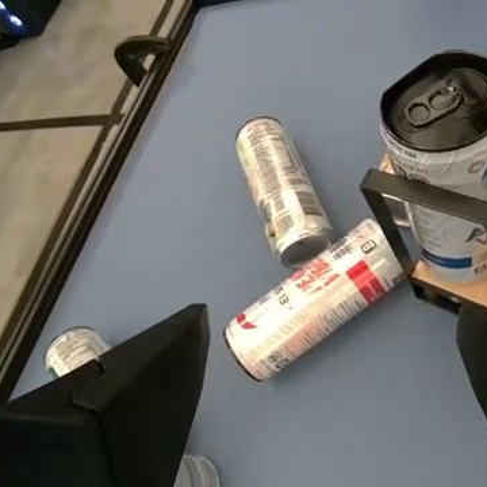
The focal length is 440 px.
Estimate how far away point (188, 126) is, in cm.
57.2
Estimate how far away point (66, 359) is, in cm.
38.0
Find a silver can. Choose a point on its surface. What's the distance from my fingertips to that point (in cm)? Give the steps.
Where the fingertips would meet: at (334, 322), depth ≈ 11.0 cm
Silver can: at (279, 181), depth ≈ 40.2 cm
Ahead = object depth - fingertip depth = 40.2 - 11.0 = 29.2 cm
Right of the fingertips ≈ -2.3 cm
Down from the fingertips ≈ -7.7 cm
Straight-line distance = √(ahead² + right² + down²) = √(29.2² + (-2.3)² + (-7.7)²) = 30.3 cm
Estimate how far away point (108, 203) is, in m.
0.56
